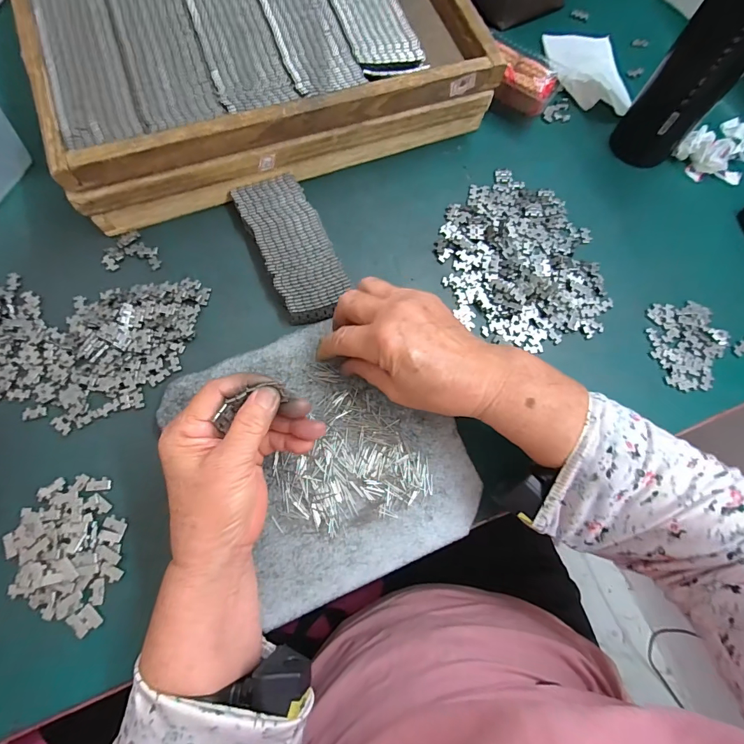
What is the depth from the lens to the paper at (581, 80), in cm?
44.4
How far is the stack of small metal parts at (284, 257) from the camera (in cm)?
37.3
